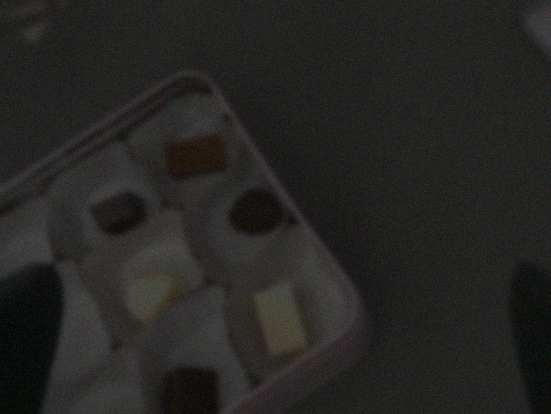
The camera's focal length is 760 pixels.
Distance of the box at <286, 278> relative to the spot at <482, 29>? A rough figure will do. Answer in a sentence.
Taking depth into account, the spot at <482, 29> and the box at <286, 278> are 199 millimeters apart.
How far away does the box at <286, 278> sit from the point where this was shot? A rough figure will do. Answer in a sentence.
Measured from the camera, the box at <286, 278> is 416 millimeters away.
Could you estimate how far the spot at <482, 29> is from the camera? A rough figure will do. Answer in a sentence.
Looking through the camera, the spot at <482, 29> is about 462 millimeters away.
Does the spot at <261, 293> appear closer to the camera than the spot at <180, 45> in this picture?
yes
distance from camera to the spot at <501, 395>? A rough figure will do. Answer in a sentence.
The estimated depth of the spot at <501, 395> from the camera is 382 millimeters.
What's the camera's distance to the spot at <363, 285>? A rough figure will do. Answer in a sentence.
Measured from the camera, the spot at <363, 285> is 420 millimeters away.
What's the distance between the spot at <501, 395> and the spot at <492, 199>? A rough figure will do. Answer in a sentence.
The direct distance between the spot at <501, 395> and the spot at <492, 199> works out to 107 millimeters.
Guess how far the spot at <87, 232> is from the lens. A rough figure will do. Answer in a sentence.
The camera is separated from the spot at <87, 232> by 451 millimeters.
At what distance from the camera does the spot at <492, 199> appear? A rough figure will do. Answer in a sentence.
The range from the camera to the spot at <492, 199> is 421 millimeters.
